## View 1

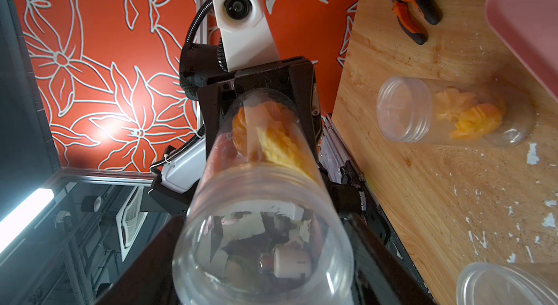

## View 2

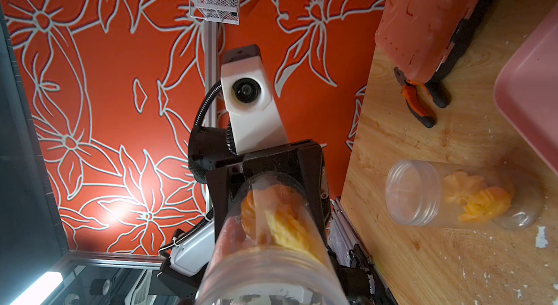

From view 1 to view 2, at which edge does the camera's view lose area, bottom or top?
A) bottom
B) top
A)

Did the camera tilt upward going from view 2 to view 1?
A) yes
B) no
B)

